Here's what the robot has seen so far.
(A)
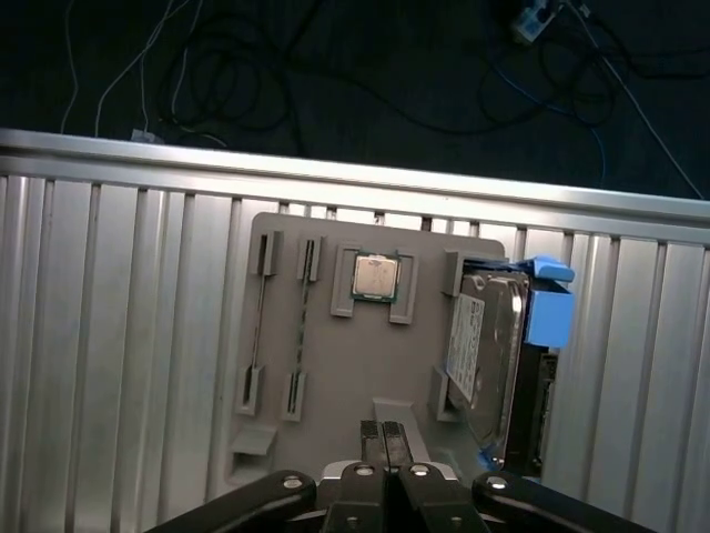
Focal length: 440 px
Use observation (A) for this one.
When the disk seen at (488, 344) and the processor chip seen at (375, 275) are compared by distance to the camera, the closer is the disk.
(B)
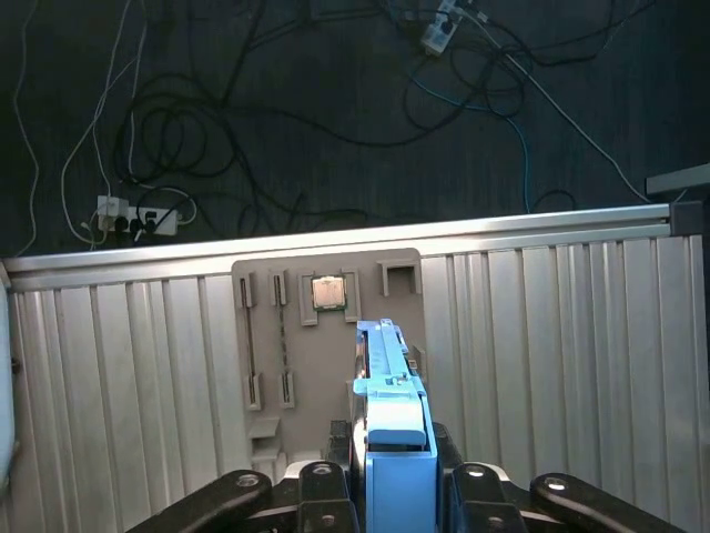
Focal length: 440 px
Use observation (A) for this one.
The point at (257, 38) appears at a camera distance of 1.152 m.
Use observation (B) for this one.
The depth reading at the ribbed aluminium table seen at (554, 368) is 0.504 m.
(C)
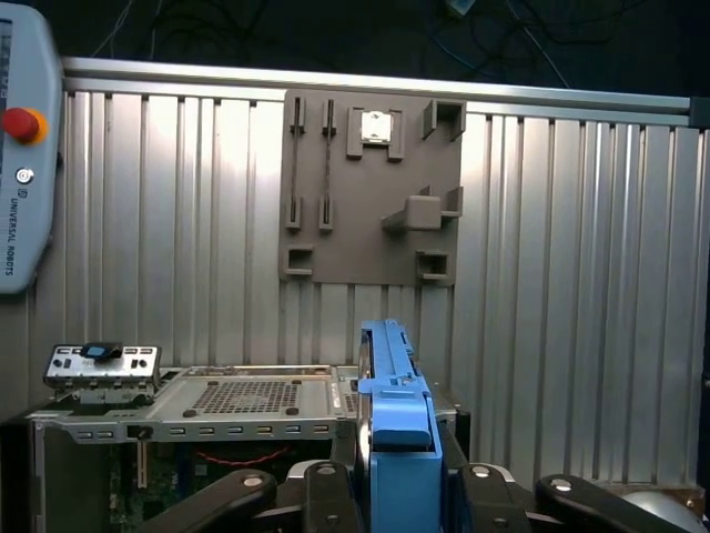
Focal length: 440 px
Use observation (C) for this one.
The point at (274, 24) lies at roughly 1.297 m from the camera.
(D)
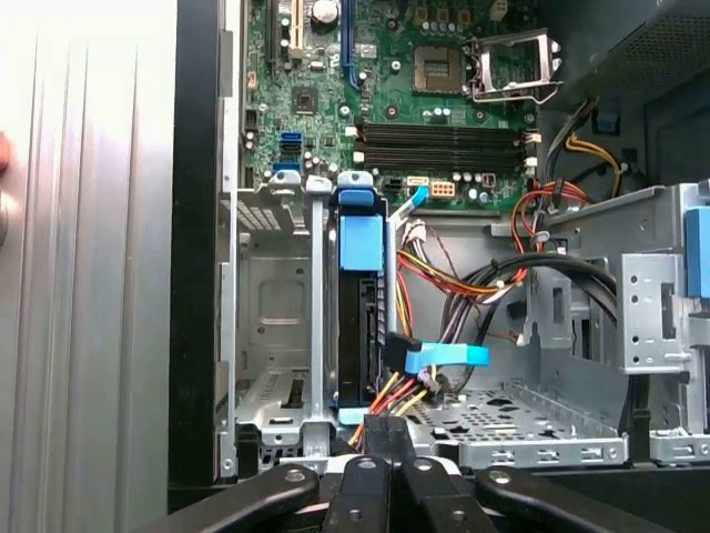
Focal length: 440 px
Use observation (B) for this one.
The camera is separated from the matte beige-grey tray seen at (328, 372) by 0.485 m.
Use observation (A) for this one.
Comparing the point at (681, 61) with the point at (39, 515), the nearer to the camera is the point at (39, 515).
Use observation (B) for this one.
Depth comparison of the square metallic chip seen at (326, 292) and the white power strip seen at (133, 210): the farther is the white power strip.
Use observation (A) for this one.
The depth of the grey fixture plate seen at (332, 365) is 0.359 m.
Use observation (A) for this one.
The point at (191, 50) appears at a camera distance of 1.163 m.
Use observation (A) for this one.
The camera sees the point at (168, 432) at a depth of 0.368 m.
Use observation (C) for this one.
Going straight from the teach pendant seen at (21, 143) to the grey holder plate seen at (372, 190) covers 0.368 m.
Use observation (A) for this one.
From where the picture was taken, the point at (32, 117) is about 1.188 m away.
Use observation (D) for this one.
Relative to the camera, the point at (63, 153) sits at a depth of 0.356 m.
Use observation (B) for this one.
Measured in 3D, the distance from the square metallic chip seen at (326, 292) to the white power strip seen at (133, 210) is 1.048 m.
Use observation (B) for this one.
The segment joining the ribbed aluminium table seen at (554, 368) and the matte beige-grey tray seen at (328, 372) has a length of 0.259 m.
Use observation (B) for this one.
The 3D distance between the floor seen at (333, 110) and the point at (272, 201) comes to 0.324 m.
